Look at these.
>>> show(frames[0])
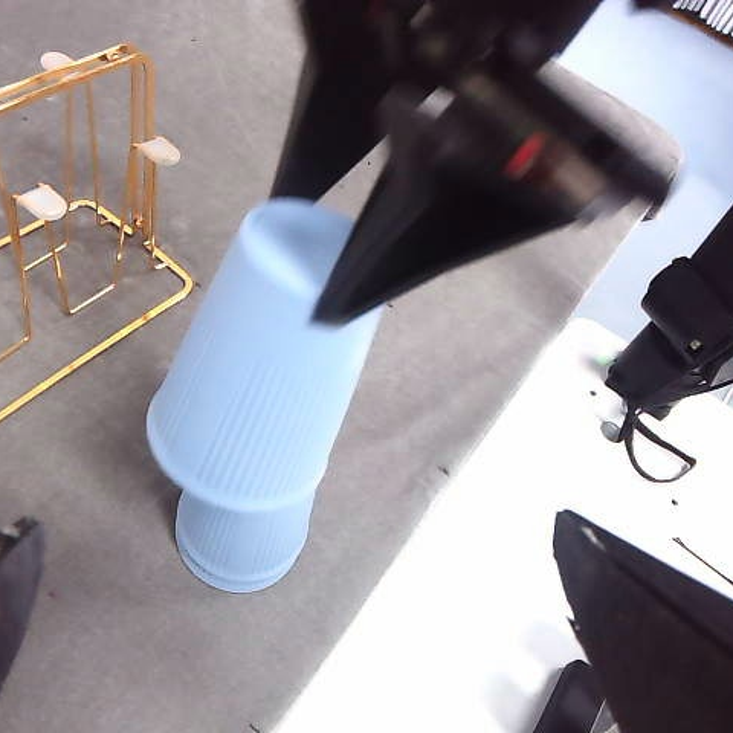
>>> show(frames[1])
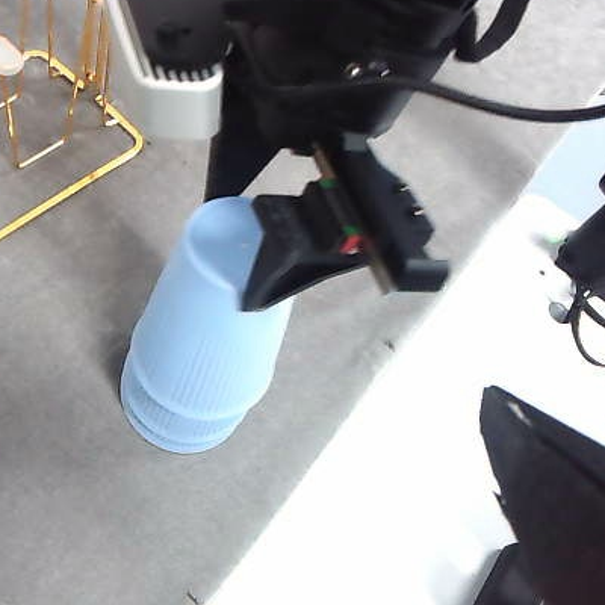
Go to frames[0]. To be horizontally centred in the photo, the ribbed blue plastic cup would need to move right.
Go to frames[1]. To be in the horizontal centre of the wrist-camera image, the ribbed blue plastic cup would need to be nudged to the right.
